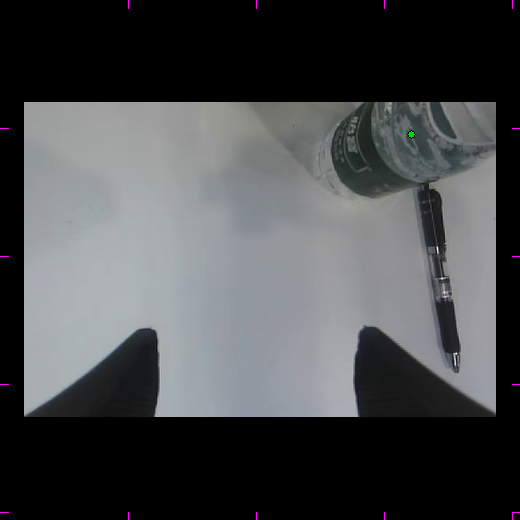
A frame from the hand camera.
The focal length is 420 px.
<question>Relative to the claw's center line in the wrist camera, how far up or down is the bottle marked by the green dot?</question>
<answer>Around 0.053 m up, I think.</answer>
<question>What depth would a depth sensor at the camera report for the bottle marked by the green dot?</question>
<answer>0.187 m.</answer>
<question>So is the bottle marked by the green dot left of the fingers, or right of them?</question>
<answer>I'm going with right.</answer>
